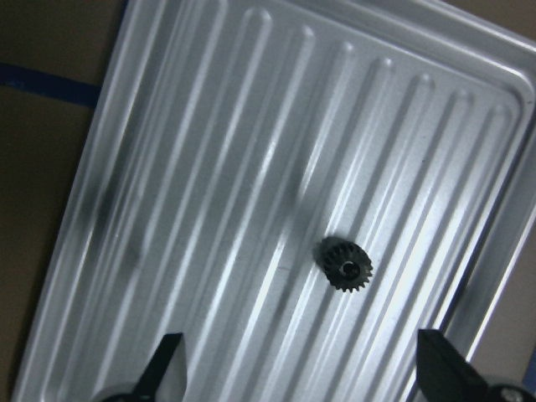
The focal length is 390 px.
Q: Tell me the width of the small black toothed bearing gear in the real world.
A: 0.8 in.
